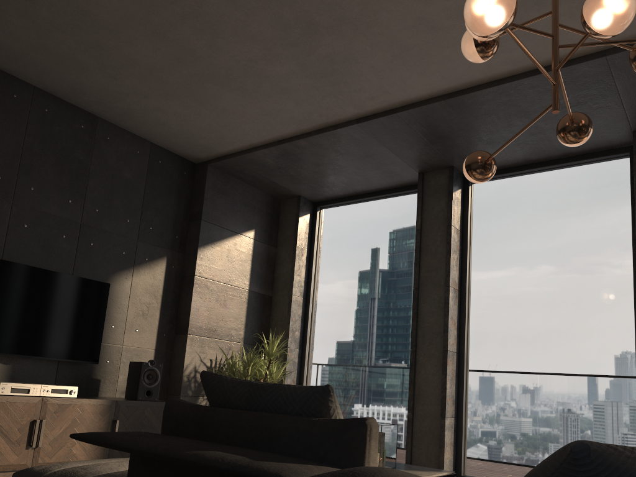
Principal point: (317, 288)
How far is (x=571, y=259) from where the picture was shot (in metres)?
4.82

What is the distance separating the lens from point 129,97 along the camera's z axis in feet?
15.2

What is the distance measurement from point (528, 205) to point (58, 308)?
4276 millimetres

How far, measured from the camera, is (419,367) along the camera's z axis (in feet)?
17.1

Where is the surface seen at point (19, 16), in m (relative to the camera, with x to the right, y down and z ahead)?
(-2.00, -1.82, 3.67)

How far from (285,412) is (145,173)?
445 centimetres

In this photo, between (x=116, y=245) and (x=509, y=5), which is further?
(x=116, y=245)

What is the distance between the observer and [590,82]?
151 inches

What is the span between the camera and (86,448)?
166 inches

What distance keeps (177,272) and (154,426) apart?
1642 mm

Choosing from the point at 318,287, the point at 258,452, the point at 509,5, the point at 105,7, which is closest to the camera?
the point at 258,452

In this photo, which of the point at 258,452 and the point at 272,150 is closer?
the point at 258,452

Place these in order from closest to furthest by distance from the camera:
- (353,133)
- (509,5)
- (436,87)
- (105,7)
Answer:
(509,5) → (105,7) → (436,87) → (353,133)

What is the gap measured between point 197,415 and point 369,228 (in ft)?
15.6

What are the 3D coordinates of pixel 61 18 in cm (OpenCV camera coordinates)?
(-172, -180, 367)

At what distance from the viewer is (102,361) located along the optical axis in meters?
4.92

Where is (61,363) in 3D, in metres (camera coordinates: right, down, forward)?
(-2.16, 0.63, 4.62)

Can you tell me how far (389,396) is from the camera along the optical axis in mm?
5631

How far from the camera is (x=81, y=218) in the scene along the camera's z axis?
15.8 feet

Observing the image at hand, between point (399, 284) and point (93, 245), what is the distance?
9.95 ft

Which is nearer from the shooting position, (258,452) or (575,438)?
(258,452)

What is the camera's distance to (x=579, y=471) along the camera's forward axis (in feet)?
3.05

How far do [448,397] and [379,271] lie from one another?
5.34 feet
